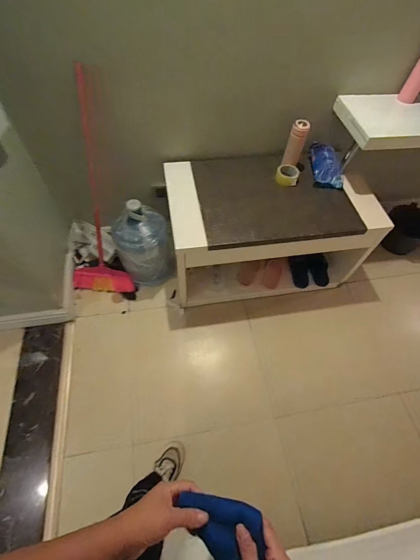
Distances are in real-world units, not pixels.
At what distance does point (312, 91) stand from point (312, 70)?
0.258ft

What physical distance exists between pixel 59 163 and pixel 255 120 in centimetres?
97.2

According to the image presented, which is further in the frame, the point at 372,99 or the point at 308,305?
the point at 308,305

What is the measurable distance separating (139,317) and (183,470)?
0.666 meters

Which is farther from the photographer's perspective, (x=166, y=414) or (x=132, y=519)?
(x=166, y=414)

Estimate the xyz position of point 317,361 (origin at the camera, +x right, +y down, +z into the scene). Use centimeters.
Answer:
(48.9, 37.2, 130.0)

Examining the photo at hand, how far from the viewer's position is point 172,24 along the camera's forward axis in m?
1.190

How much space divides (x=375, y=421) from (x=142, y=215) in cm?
127.5

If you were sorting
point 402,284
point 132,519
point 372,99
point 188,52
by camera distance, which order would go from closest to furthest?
point 132,519, point 372,99, point 188,52, point 402,284

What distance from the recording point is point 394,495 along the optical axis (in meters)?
1.014

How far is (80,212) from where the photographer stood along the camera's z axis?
148.4 cm

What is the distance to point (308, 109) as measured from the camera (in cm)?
133.6

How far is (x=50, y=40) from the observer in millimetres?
1034

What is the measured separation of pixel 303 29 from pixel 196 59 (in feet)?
1.498

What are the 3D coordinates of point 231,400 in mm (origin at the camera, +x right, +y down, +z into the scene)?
(95, 528, 1245)

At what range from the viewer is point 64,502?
991mm

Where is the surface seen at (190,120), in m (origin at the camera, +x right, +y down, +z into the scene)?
(-0.095, -0.792, 1.414)

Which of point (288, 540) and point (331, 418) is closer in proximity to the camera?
point (288, 540)

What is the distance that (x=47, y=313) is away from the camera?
1.283 meters

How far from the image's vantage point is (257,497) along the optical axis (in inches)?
41.80

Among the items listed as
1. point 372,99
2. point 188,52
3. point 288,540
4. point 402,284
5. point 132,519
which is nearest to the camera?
point 132,519

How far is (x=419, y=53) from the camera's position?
1.056m

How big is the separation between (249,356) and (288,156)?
2.952 ft
